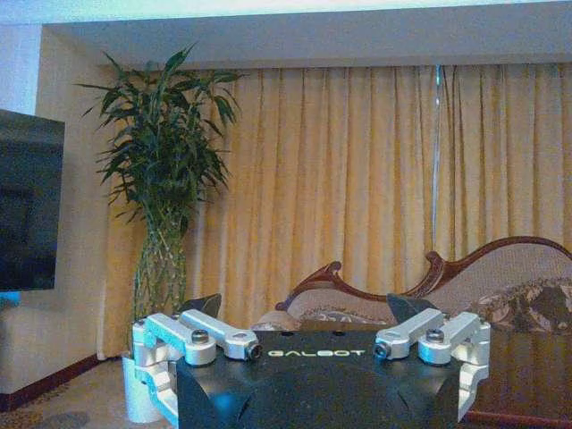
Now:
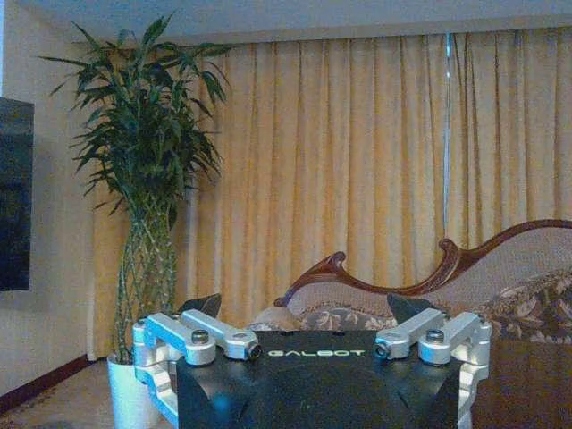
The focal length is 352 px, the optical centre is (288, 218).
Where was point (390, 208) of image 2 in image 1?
[383, 223]
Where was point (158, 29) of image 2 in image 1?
[179, 59]
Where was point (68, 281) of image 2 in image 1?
[83, 284]
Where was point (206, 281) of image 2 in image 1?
[211, 286]
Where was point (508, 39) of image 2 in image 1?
[491, 72]
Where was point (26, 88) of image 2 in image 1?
[55, 107]
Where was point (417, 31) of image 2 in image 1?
[410, 62]
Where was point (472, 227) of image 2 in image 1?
[457, 241]
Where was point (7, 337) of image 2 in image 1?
[29, 333]
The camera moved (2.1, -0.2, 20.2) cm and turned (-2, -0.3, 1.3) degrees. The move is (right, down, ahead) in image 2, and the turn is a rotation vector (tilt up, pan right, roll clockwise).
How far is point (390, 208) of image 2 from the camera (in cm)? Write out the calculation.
In image 1: (383, 223)
Lens distortion: small
With the camera's turn undone = (383, 223) rotated by (2, 0.3, -1.3) degrees = (385, 209)
Shift in x = 385 - 390 = -5 px, too small to triangulate
Depth: about 236.2 cm
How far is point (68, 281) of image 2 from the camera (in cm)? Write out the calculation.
In image 1: (83, 284)
Lens distortion: small
With the camera's turn undone = (83, 284) rotated by (2, 0.3, -1.3) degrees = (88, 276)
Shift in x = 88 - 68 = 20 px
Pixels from centre = 88 - 288 = -200 px
Depth = (focal length * move right - pixels from centre * move ahead) / shift = (352 * 2.1 - (-200) * 20.2) / 20 = (739.2 - (-4040)) / 20 = 4779.2 / 20 = 239.0 cm
